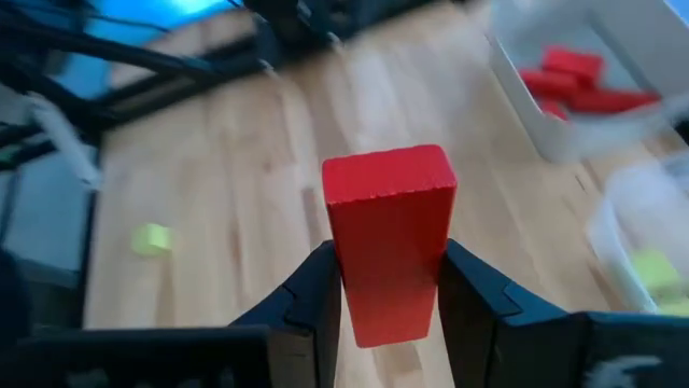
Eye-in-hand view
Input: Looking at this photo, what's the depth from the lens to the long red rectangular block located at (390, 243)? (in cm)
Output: 9.0
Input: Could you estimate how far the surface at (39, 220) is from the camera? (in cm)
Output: 53.9
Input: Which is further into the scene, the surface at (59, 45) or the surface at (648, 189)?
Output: surface at (59, 45)
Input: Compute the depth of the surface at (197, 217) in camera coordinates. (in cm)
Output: 46.6
